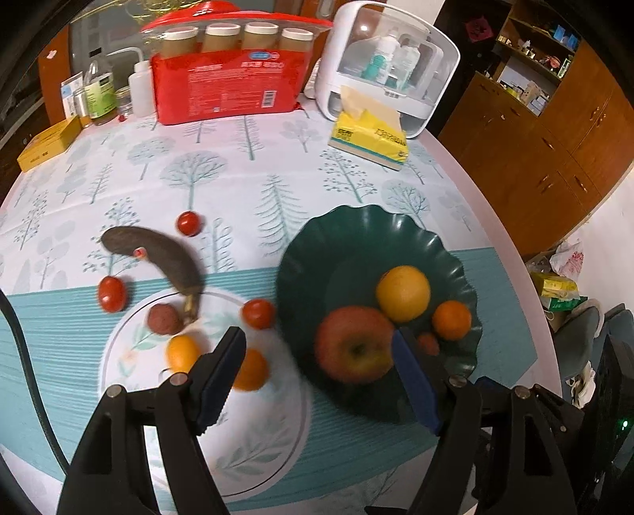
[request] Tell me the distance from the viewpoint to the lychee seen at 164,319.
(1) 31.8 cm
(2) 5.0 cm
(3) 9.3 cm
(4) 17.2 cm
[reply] 4
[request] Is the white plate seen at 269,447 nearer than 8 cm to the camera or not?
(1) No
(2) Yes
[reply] 1
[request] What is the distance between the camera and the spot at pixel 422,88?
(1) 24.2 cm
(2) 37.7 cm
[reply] 2
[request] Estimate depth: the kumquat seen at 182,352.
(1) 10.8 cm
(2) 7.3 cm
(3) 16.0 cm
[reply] 3
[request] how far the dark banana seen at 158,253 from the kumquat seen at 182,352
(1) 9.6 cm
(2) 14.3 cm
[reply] 1
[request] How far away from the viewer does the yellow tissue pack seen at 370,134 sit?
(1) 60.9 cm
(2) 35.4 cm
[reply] 2
